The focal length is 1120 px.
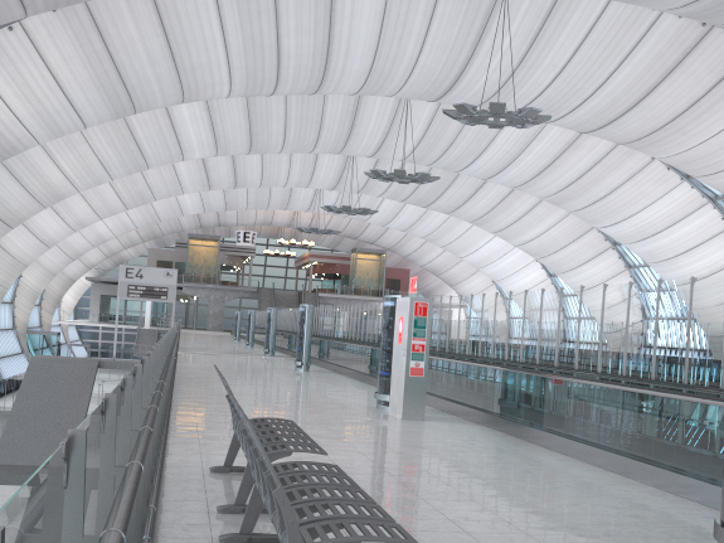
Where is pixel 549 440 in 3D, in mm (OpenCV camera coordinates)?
(2264, 2037, 13297)

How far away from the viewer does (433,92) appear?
49.7 meters

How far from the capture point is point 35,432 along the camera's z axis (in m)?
25.5

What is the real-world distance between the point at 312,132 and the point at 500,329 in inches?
1729

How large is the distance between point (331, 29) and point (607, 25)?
35.1 feet

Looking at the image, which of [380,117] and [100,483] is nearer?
[100,483]

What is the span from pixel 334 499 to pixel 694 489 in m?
5.11

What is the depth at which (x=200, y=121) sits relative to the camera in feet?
202

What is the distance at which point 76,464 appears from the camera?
6.67ft

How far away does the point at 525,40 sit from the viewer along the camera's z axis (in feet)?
146

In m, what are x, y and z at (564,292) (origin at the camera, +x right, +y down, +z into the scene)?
(3.31, 0.35, 18.04)

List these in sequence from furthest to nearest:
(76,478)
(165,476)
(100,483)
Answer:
1. (165,476)
2. (100,483)
3. (76,478)

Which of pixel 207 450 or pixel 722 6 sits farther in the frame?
pixel 722 6

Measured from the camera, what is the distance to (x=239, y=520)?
7218 mm

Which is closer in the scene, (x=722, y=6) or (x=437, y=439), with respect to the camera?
(x=437, y=439)

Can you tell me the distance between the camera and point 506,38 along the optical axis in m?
44.4

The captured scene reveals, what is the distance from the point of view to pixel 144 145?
62448 millimetres

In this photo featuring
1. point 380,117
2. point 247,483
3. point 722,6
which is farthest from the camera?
point 380,117

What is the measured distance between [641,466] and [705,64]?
37269 millimetres

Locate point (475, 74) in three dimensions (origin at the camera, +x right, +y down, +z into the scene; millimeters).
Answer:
(4772, -8227, 47017)

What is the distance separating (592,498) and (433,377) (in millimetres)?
10965

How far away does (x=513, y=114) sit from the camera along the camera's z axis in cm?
4018

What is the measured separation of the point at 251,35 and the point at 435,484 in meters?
35.9
